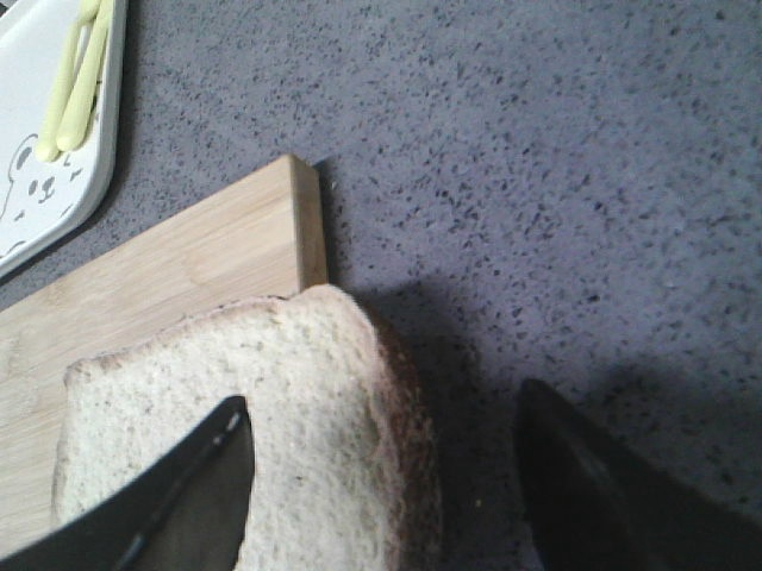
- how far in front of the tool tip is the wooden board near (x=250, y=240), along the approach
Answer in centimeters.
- 10.7 cm
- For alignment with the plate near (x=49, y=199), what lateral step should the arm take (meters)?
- 0.196 m left
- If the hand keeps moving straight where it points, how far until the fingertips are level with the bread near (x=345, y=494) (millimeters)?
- 14 mm
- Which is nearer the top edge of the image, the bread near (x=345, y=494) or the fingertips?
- The fingertips
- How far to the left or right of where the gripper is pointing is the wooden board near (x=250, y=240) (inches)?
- 2.0 in left
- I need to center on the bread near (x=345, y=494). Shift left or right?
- Left
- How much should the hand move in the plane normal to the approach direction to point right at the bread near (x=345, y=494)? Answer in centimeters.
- 1.1 cm left, 2.7 cm down
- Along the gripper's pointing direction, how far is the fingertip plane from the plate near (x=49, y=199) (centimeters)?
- 23.9 cm
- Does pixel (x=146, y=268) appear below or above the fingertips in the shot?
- Above
